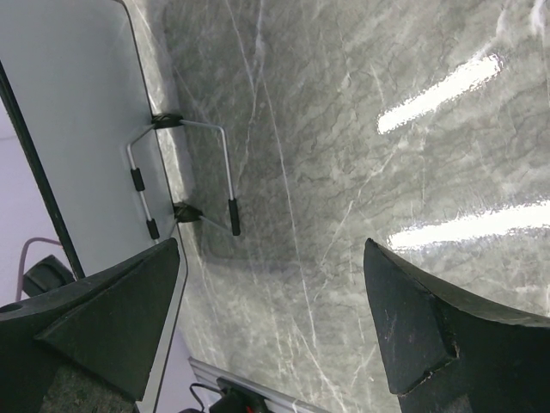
> farther from camera: the point at 68,21 than the point at 223,65? Reply YES or NO.
NO
> For this image, determine the depth of the point at 473,297. I need it in cm. Just the number.
8.5
> More than 120 centimeters between the camera and the point at 190,372? Reply YES or NO.
NO
> How far apart are the point at 68,21 and the point at 223,65 in real space, point to point? I need it in cm. Just the number.
14.4
> Depth estimate for the point at 481,33, please. I need it in cm. Just the number.
18.6
